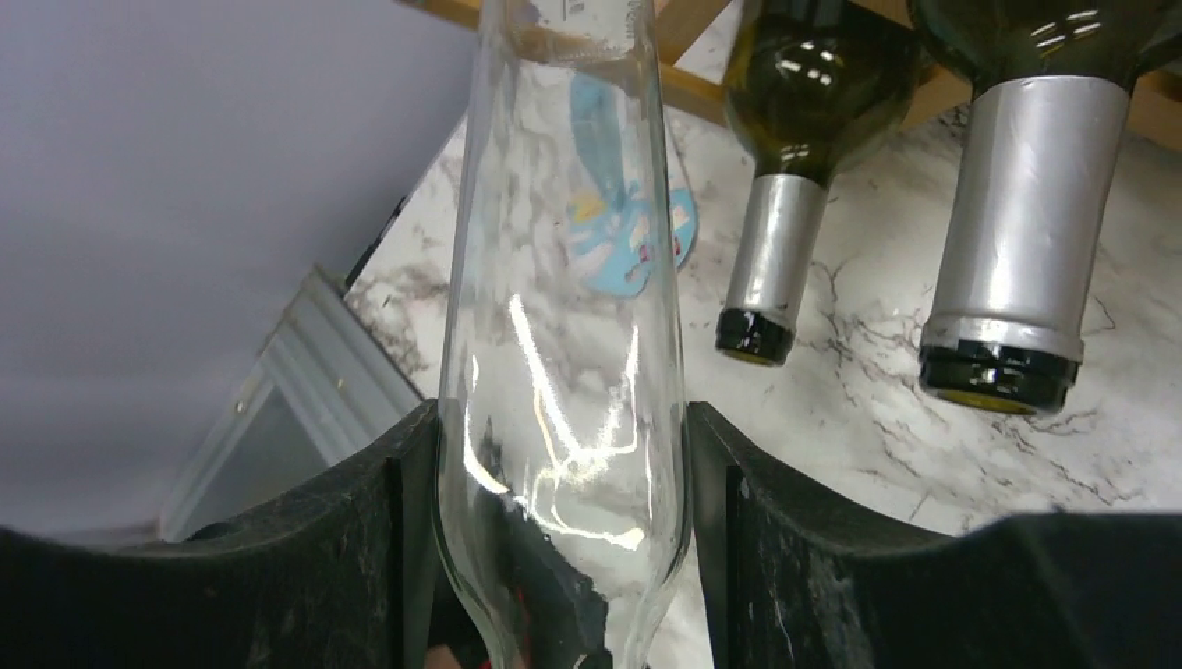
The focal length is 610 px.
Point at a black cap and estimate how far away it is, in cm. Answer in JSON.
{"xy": [753, 340], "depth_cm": 22.2}
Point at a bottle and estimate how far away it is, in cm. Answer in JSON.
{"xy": [1053, 56], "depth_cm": 12.6}
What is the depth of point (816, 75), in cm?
22.2
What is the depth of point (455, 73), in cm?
47.6
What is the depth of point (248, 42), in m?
0.375
